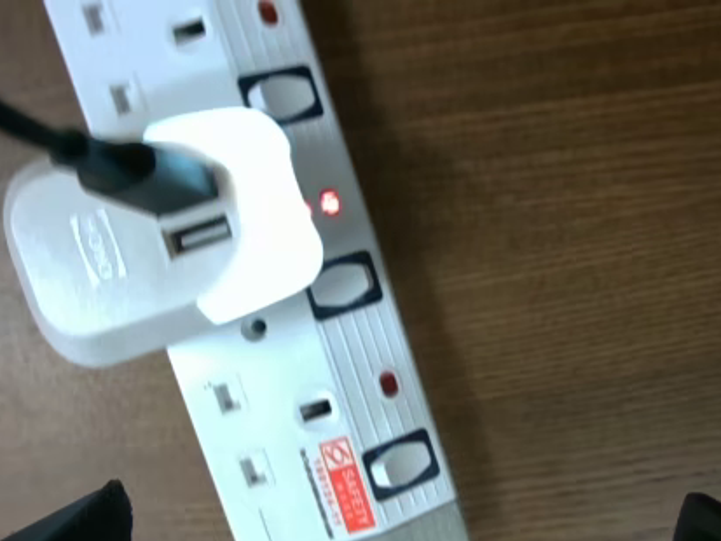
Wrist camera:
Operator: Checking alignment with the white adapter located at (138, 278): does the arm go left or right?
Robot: Left
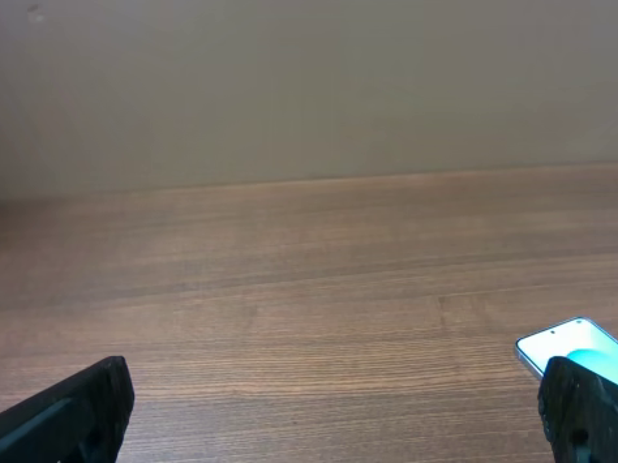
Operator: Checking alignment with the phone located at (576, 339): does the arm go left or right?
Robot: Right
